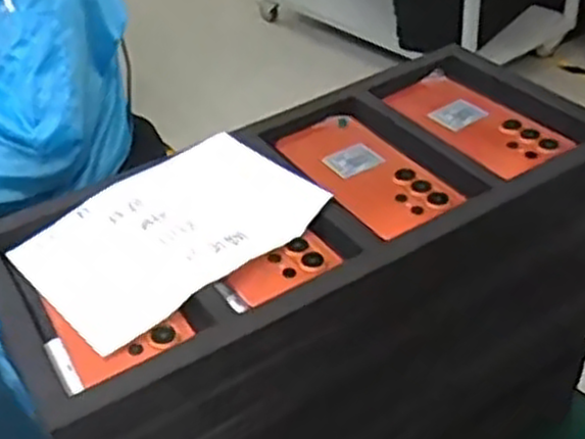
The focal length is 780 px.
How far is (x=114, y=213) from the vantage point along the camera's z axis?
0.599m

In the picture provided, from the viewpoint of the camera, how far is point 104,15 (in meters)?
0.836

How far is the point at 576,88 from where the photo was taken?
8.845 ft

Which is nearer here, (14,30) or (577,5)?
(14,30)

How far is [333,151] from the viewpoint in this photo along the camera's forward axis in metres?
0.666

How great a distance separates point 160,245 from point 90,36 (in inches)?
14.77

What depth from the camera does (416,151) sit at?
637mm

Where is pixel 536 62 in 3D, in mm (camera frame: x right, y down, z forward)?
(850, -546, 2768)

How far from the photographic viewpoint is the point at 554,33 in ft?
9.002

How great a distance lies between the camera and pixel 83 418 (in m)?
0.458

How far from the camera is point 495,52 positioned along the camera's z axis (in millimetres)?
2683

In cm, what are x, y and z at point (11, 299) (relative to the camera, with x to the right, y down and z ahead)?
(-19.4, 5.6, 53.7)

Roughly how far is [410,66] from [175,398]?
39.9 cm

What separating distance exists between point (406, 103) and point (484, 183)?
13.7 centimetres

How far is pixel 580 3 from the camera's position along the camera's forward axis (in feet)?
8.765

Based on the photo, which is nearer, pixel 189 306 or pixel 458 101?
pixel 189 306

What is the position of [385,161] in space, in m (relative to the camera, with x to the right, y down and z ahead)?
(0.075, -0.047, 0.644)

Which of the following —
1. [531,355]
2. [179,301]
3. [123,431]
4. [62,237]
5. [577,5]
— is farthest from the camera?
[577,5]

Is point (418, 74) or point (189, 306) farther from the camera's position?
point (418, 74)

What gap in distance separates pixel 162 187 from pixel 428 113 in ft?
0.801

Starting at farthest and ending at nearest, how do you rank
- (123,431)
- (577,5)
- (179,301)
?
(577,5)
(179,301)
(123,431)

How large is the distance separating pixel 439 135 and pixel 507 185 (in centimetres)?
9.6

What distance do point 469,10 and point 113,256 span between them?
6.485ft
